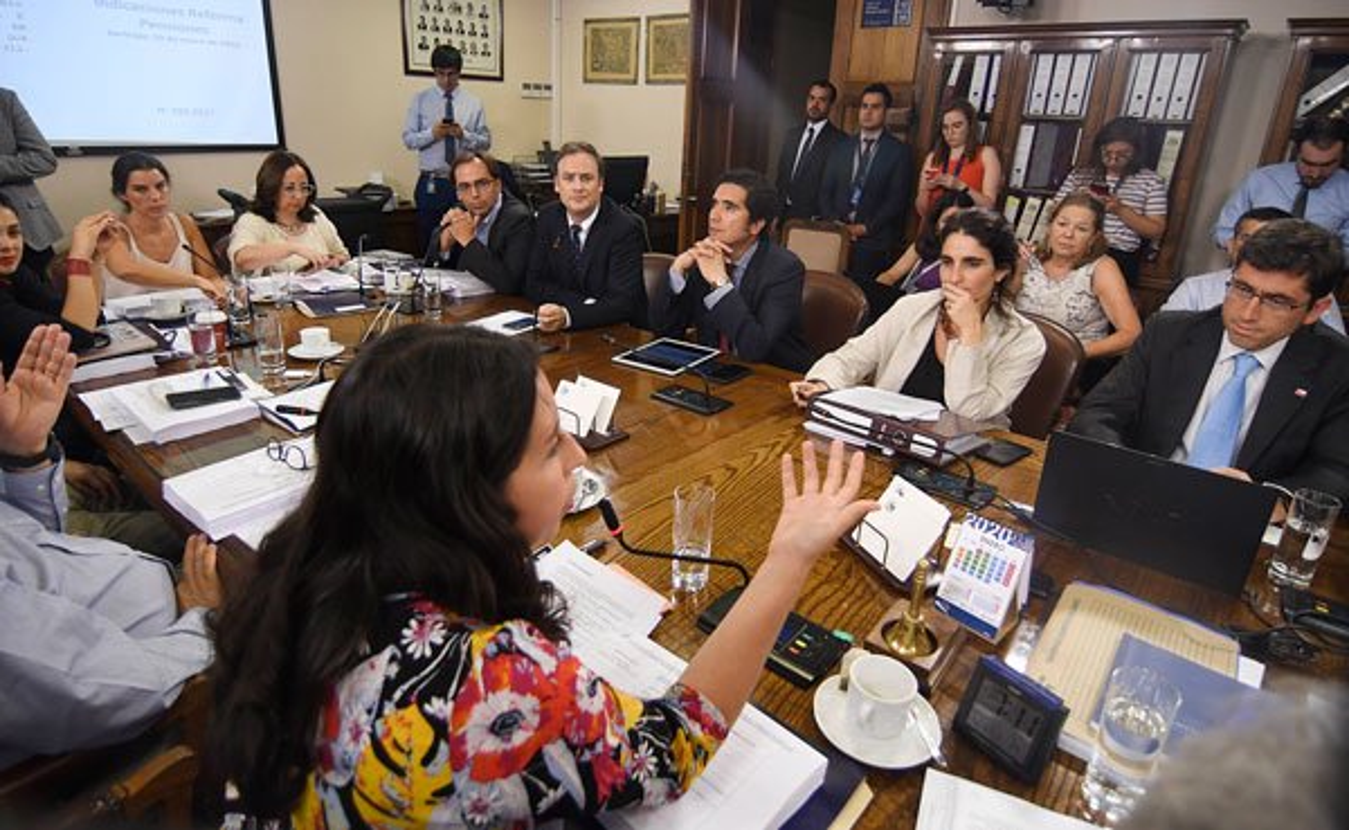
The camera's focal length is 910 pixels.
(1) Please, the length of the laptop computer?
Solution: About 0.30 meters.
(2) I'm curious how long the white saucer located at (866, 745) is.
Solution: About 0.13 meters.
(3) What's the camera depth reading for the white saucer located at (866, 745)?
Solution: About 0.93 meters.
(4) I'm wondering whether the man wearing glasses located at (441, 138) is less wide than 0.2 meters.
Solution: Nope.
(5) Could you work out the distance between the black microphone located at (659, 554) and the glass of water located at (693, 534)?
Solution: About 0.05 meters.
